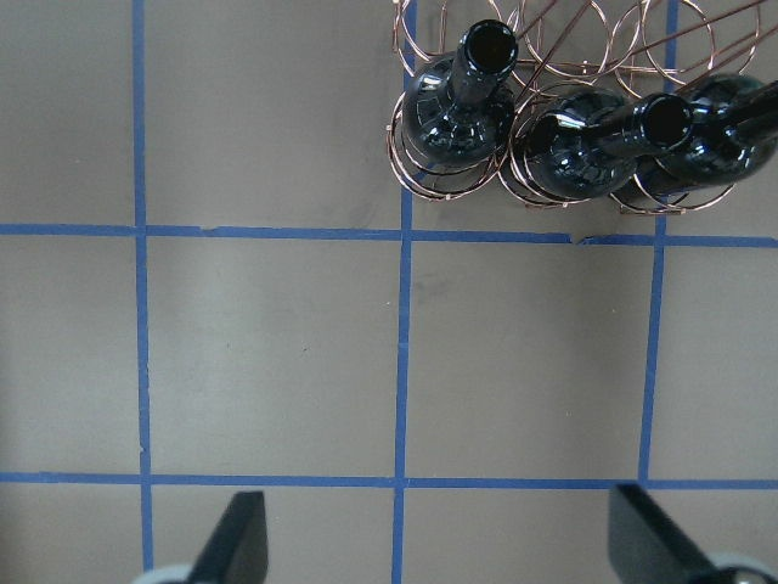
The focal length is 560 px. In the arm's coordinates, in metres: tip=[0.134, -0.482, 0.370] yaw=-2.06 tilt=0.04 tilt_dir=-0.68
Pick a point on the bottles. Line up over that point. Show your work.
Bottles: pixel (461, 108)
Where the gripper would land: (402, 334)
Gap right in the picture: about 0.031 m
Gap up in the picture: about 0.156 m
Picture right, in the arm's axes = (cos(yaw), sin(yaw)) = (cos(-2.06), sin(-2.06)) = (-0.470, -0.883)
Picture up, in the arm's axes = (-sin(yaw), cos(yaw)) = (0.883, -0.470)
Move = gap right * picture right + gap up * picture up = 0.031 * (-0.470, -0.883) + 0.156 * (0.883, -0.470) = (0.123, -0.101) m
Goal = tip + move = (0.134, -0.482) + (0.123, -0.101) = (0.257, -0.583) m
Length of the move = sqrt(0.123^2 + (-0.101)^2) = 0.159 m
Already lined up (within 0.02 m)? 0.159 >= 0.02, so no
